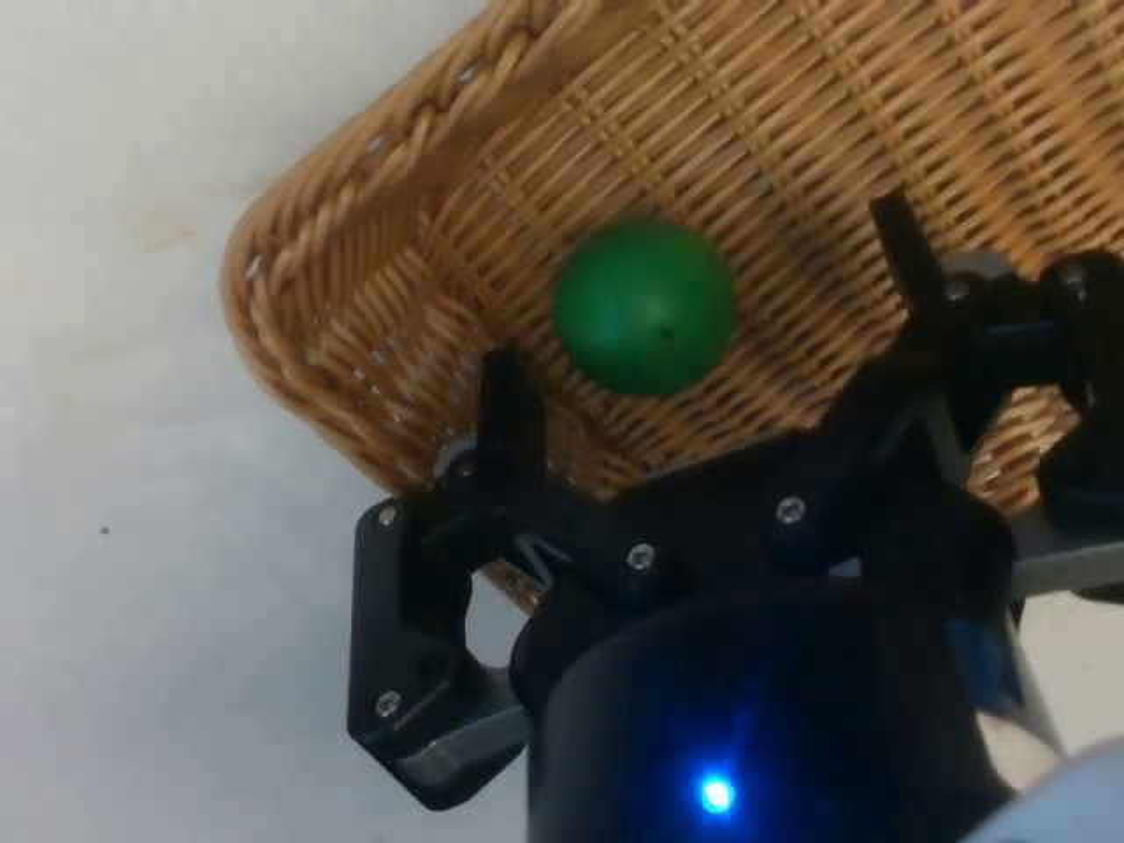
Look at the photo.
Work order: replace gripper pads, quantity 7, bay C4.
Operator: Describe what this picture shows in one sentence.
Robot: A black gripper with a glowing blue light is held open over a brown wicker basket with a round green object inside, on a pale surface.
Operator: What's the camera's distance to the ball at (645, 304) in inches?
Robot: Approximately 9.7 inches.
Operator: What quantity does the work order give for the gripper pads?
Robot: 7 pads
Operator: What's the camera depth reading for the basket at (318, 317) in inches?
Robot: Approximately 9.8 inches.
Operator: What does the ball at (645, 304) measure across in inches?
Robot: Approximately 1.8 inches.
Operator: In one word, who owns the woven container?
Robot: Unknown
